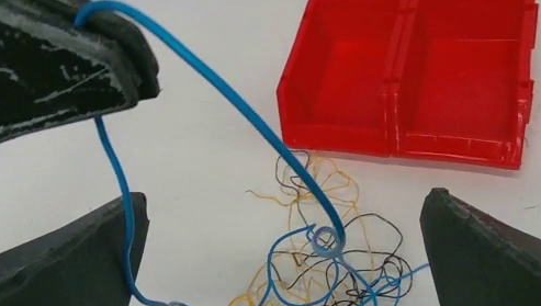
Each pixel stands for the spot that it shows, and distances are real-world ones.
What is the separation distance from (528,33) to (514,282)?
0.405 m

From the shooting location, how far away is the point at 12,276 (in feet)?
0.268

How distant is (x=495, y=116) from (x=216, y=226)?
12.76 inches

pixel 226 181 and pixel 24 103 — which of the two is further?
pixel 226 181

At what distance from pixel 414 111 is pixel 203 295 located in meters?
0.300

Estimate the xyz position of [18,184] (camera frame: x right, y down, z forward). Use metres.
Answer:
(-0.382, 0.047, 0.719)

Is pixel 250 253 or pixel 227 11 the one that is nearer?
pixel 250 253

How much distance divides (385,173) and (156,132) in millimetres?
326

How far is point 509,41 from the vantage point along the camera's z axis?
0.505 metres

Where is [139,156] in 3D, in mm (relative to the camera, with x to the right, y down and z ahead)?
(-180, 3, 645)

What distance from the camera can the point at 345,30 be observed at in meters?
0.575

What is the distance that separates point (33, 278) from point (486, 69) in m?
0.515

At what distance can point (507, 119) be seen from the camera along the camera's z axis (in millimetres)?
468

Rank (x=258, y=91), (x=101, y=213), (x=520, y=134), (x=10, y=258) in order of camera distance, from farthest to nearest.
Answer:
(x=258, y=91), (x=520, y=134), (x=101, y=213), (x=10, y=258)

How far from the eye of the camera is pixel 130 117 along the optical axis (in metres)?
0.690

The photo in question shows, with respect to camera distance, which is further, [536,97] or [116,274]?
[536,97]

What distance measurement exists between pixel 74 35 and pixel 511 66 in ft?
1.665

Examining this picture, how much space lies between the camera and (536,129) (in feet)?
1.492

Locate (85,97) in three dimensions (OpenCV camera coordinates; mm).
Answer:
(-37, -11, 94)

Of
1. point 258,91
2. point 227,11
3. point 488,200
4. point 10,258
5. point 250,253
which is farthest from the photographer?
point 227,11

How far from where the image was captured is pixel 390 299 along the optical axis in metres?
0.435

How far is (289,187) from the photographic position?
532 millimetres

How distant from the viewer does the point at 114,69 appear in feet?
0.295
